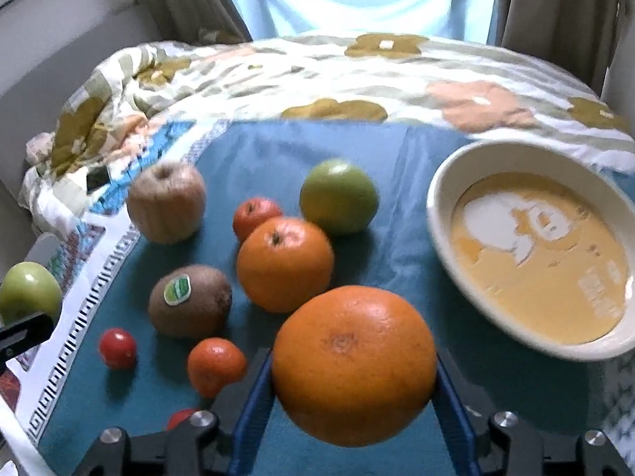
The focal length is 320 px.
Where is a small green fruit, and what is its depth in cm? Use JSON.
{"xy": [339, 198], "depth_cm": 20.6}
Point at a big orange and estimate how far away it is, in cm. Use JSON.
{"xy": [354, 364], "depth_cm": 9.0}
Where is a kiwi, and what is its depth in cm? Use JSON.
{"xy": [190, 303], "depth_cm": 17.8}
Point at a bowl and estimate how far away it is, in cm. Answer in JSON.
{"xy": [474, 162], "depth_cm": 24.1}
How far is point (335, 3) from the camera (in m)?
1.084
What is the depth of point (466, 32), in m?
1.087
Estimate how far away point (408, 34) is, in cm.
91.2
